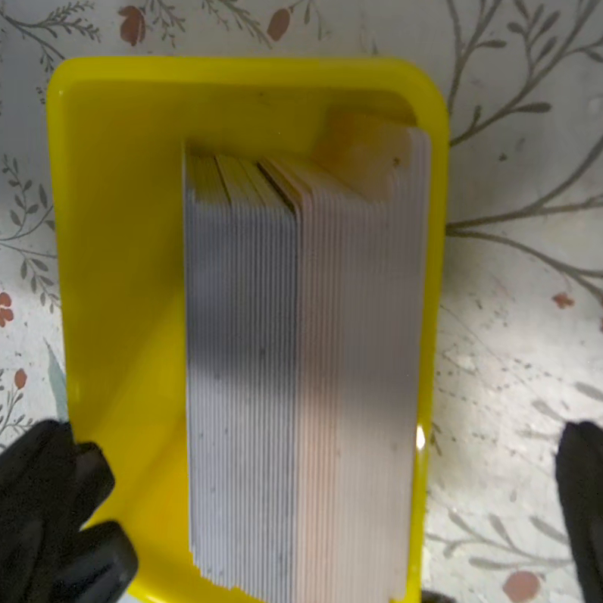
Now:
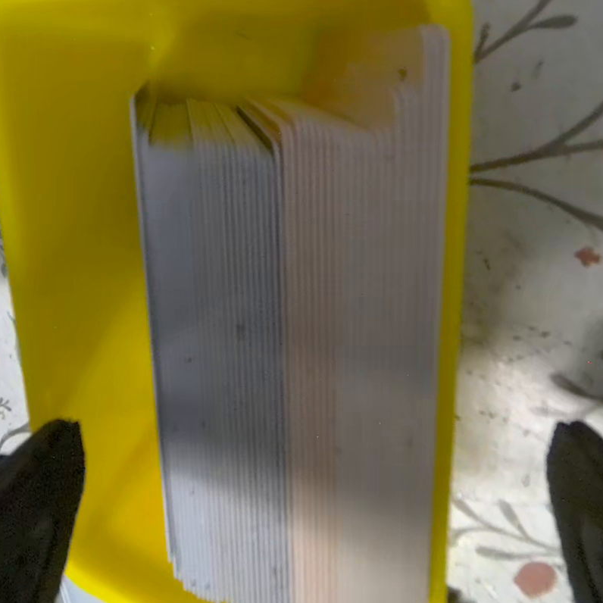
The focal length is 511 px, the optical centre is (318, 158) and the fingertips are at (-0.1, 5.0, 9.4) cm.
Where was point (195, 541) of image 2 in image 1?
[212, 533]
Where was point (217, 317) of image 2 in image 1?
[243, 341]
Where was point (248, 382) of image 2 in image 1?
[266, 398]
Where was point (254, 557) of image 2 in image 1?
[263, 546]
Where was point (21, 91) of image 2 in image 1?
[92, 150]
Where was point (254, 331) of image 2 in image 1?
[273, 355]
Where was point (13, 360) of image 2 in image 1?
[45, 383]
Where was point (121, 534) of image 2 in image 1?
[140, 531]
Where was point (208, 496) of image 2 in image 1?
[226, 493]
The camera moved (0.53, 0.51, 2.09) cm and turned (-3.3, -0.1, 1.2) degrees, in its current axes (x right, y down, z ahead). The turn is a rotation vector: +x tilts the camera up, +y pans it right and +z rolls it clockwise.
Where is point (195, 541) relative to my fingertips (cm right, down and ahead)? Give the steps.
In image 1: (212, 533)
Lens distortion: small
Without the rotation = (212, 533) rotated by (3.3, 0.1, -1.2) degrees = (224, 491)
Disparity in y = 491 - 541 = -50 px
Pixels from centre = 491 - 158 = 333 px
Depth = (focal length · move down - pixels from centre · move ahead) / disparity = (511 · 0.51 - 333 · 2.09) / (-50) = (260.61 - 695.97) / (-50) = -435.36 / (-50) = 8.7 cm
Right of the camera ≈ -2.1 cm
Down from the camera ≈ 6.1 cm
From the fingertips = (right, down, depth) - fingertips = (-2.1, 6.1, 8.7) - (-0.1, 5.0, 9.4) = (-2.0, 1.1, -0.7) cm
Between the fingers? maybe
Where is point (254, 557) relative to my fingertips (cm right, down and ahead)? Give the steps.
In image 1: (263, 546)
Lens distortion: small
Without the rotation = (263, 546) rotated by (3.3, 0.1, -1.2) degrees = (274, 502)
Disparity in y = 502 - 557 = -55 px
Pixels from centre = 502 - 158 = 344 px
Depth = (focal length · move down - pixels from centre · move ahead) / disparity = (511 · 0.51 - 344 · 2.09) / (-55) = (260.61 - 718.96) / (-55) = -458.35 / (-55) = 8.3 cm
Right of the camera ≈ -1.0 cm
Down from the camera ≈ 6.1 cm
From the fingertips = (right, down, depth) - fingertips = (-1.0, 6.1, 8.3) - (-0.1, 5.0, 9.4) = (-0.9, 1.1, -1.1) cm
Between the fingers? yes
